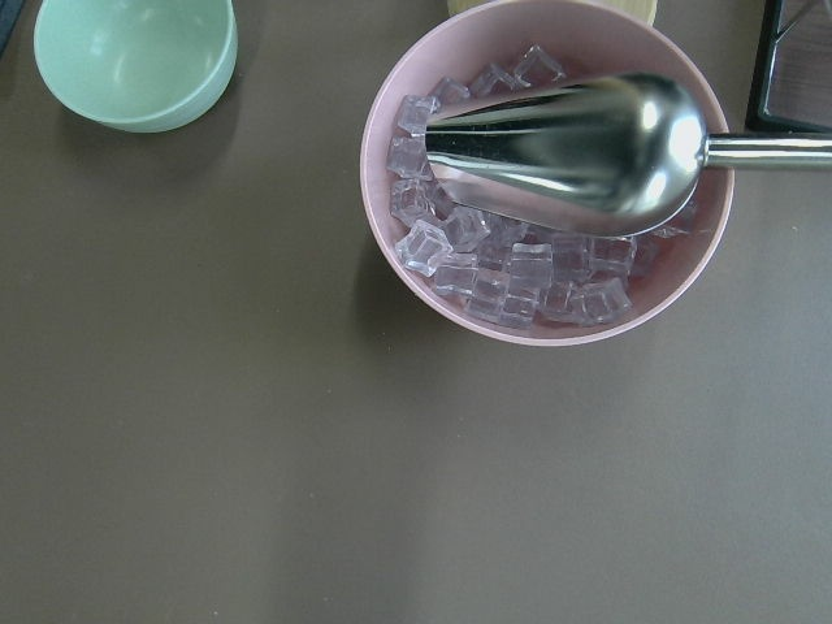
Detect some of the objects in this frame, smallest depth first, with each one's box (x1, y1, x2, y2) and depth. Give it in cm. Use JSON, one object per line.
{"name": "metal scoop", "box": [426, 73, 832, 237], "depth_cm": 31.0}
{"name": "clear ice cube", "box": [575, 277, 632, 325], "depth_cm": 33.9}
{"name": "clear ice cube", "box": [538, 281, 581, 322], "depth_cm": 35.2}
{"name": "clear ice cube", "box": [395, 221, 452, 277], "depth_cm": 35.4}
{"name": "clear ice cube", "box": [396, 95, 439, 136], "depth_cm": 35.6}
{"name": "clear ice cube", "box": [497, 283, 540, 329], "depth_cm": 35.8}
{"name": "clear ice cube", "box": [589, 237, 636, 277], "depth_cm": 35.8}
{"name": "clear ice cube", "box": [387, 136, 433, 179], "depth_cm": 36.0}
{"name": "pink bowl", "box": [360, 0, 734, 346], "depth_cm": 36.1}
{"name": "clear ice cube", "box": [551, 233, 592, 283], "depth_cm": 36.1}
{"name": "clear ice cube", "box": [508, 243, 554, 290], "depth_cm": 36.1}
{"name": "clear ice cube", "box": [464, 269, 510, 324], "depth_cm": 36.2}
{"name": "clear ice cube", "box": [441, 205, 490, 252], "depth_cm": 36.2}
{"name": "clear ice cube", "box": [433, 252, 477, 298], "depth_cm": 36.3}
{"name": "clear ice cube", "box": [391, 179, 436, 226], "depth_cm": 36.5}
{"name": "clear ice cube", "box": [430, 77, 471, 108], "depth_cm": 36.9}
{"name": "clear ice cube", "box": [514, 44, 566, 87], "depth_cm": 37.7}
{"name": "clear ice cube", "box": [469, 62, 523, 98], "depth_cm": 37.9}
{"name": "light green bowl", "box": [34, 0, 238, 133], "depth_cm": 44.6}

